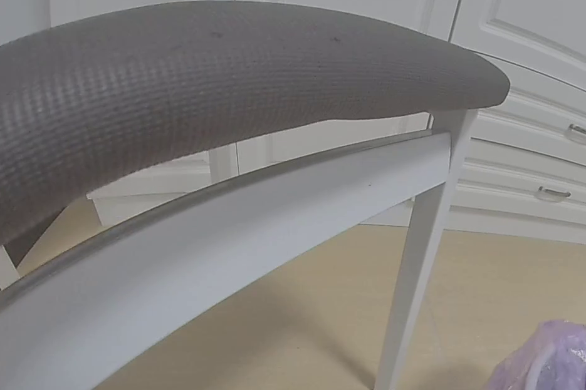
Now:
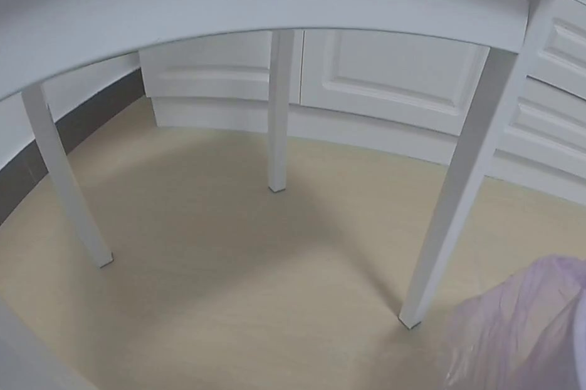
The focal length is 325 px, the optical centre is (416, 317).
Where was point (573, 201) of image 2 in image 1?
[510, 235]
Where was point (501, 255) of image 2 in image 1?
[454, 308]
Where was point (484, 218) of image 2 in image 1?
[432, 274]
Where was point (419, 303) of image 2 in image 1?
[392, 374]
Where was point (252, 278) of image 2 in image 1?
[232, 379]
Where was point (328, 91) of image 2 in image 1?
hidden
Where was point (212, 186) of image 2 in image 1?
hidden
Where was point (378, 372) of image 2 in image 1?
out of view
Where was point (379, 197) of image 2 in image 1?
[332, 273]
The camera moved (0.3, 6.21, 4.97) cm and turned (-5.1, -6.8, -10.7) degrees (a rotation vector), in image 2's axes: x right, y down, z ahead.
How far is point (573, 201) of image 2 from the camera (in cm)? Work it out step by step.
Same point in image 1: (510, 235)
Lens distortion: too large to triangulate
Estimated depth ≈ 82.7 cm
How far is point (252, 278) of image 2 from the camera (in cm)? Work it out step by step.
Same point in image 1: (232, 379)
Lens distortion: too large to triangulate
Estimated depth ≈ 44.0 cm
